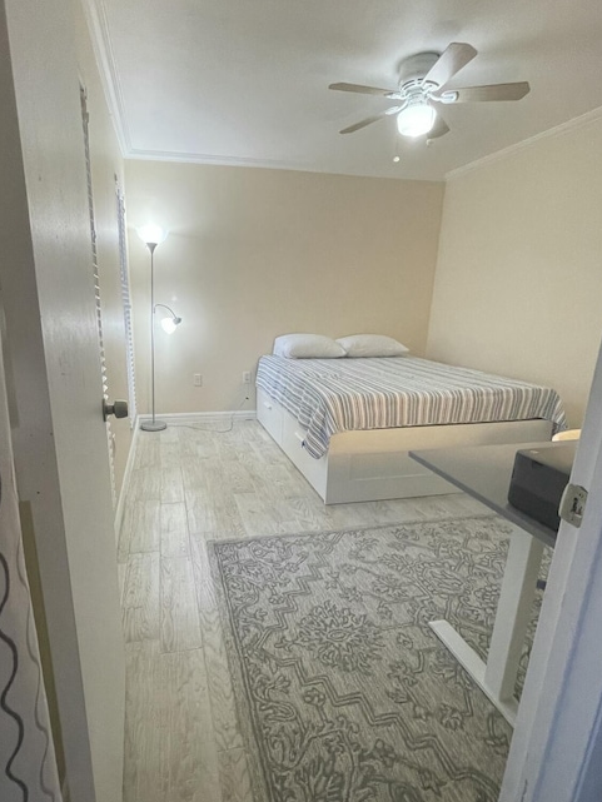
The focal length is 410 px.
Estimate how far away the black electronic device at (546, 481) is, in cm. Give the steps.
Opposite edges: (573, 440), (552, 533)
True span ≈ 22.5 cm
Span in pixels = √((573 - 552)² + (533 - 440)²) = 95 px
Depth = focal length × true span / span in pixels = 410 × 22.5 / 95 = 97.1 cm
